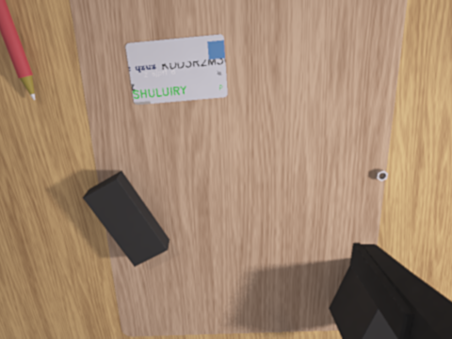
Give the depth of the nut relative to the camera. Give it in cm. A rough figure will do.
37 centimeters
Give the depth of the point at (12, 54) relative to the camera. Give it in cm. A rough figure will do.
32 centimeters
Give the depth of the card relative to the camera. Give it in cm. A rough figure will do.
34 centimeters
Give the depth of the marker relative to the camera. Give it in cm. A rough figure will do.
32 centimeters
